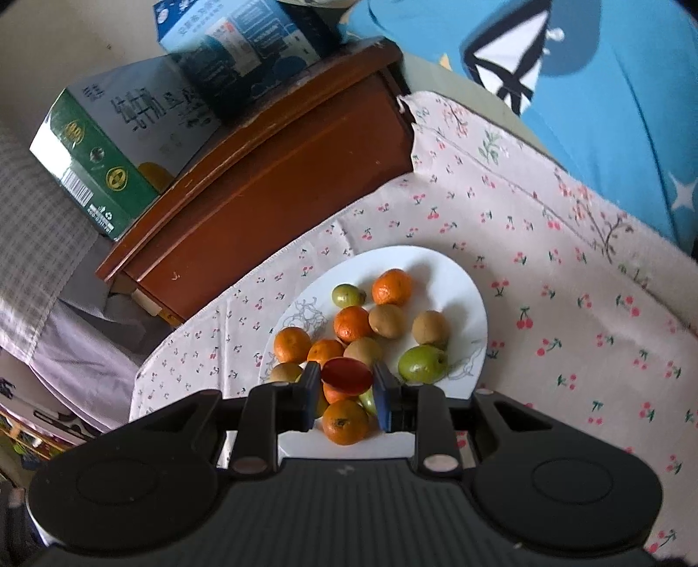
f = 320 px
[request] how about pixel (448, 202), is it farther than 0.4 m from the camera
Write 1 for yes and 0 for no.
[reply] 0
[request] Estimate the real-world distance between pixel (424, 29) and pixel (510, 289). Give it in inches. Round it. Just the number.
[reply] 8
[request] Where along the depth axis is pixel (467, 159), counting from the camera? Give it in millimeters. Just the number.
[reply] 258
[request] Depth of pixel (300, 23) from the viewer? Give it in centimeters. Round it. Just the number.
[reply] 37
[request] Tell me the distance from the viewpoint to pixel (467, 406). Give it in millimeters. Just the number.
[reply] 85
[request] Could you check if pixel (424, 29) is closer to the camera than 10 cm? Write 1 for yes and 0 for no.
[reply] 0
